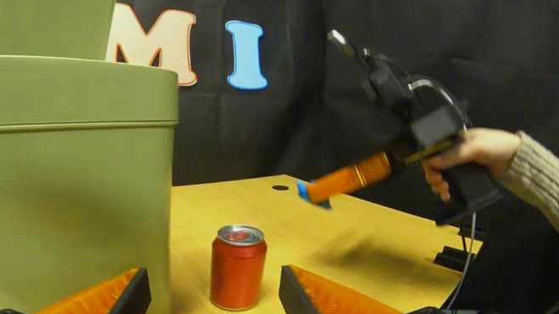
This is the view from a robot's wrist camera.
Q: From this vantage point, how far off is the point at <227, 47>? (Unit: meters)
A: 0.808 meters
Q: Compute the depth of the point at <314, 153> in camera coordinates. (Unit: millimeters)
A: 1113 millimeters
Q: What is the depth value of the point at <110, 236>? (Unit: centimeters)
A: 14.5 centimeters
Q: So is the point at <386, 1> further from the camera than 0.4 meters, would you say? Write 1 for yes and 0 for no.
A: 1
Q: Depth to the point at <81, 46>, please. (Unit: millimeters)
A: 233 millimeters
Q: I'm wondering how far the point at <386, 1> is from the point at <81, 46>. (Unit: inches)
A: 44.4 inches
